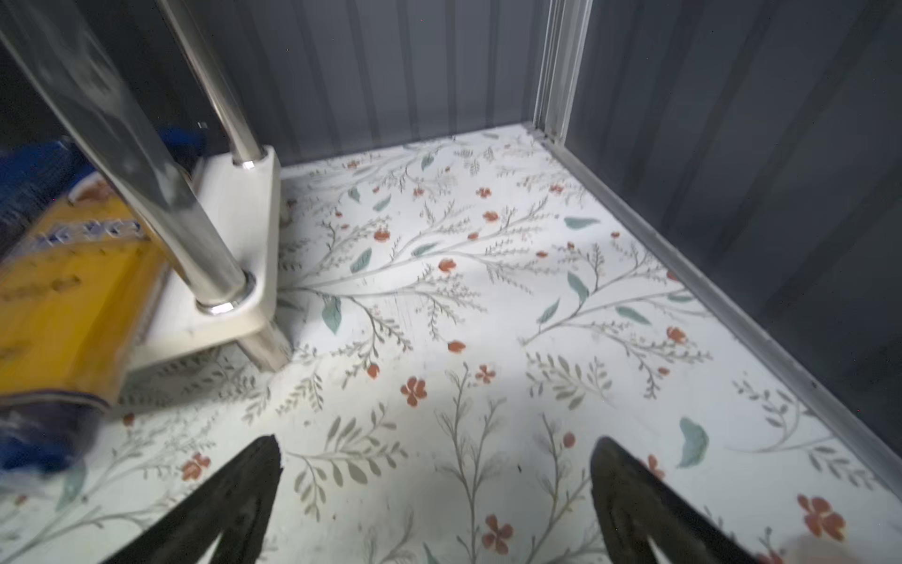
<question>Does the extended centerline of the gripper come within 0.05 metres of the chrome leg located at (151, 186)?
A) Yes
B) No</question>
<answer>B) No</answer>
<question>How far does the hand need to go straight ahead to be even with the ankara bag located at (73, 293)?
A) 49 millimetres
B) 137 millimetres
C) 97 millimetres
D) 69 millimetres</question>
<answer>D) 69 millimetres</answer>
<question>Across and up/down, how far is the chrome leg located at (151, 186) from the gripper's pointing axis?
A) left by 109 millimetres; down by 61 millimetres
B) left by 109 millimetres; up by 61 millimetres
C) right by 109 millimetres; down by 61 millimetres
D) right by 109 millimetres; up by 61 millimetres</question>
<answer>B) left by 109 millimetres; up by 61 millimetres</answer>
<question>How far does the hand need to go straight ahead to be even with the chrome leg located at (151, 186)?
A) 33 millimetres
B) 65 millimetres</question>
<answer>B) 65 millimetres</answer>
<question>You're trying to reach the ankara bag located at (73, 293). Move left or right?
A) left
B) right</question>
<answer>A) left</answer>
